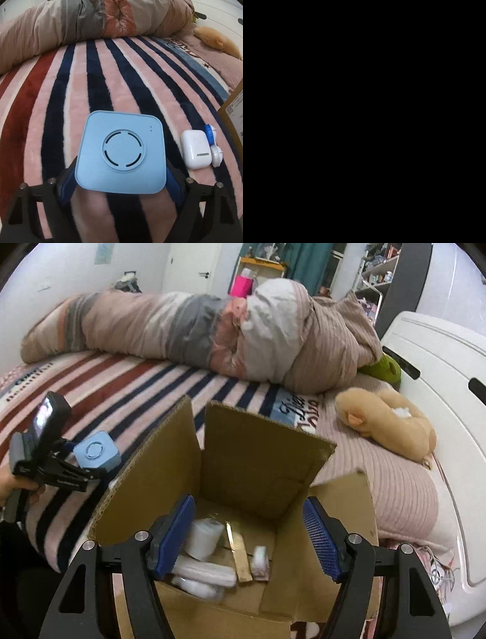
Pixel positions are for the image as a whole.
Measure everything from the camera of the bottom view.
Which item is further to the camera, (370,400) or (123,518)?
(370,400)

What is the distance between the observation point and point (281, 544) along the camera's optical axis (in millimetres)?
229

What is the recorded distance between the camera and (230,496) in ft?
0.888

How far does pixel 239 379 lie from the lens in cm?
61.6

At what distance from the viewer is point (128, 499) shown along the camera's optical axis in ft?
0.363

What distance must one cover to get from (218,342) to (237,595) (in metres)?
0.603

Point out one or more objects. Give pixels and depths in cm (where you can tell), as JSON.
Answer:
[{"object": "open cardboard box", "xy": [262, 453], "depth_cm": 20.4}, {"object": "rolled duvet", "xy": [215, 332], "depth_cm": 51.7}, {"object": "white headboard", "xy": [443, 383]}, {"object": "tan plush toy", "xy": [386, 422], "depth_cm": 34.5}]

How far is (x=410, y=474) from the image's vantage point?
0.944ft

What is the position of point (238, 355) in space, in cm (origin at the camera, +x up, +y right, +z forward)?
(25.4, -1.4, 54.5)

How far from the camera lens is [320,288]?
6.386ft

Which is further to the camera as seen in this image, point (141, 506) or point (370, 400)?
point (370, 400)

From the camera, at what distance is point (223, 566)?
0.197 meters

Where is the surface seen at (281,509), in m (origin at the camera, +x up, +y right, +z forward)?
(-0.097, 0.053, 0.261)

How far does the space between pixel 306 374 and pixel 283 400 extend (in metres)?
0.106

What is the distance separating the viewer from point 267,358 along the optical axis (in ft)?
1.706

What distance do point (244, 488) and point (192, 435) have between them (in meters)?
0.101

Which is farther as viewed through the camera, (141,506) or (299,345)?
(299,345)

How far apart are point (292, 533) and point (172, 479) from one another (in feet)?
0.483
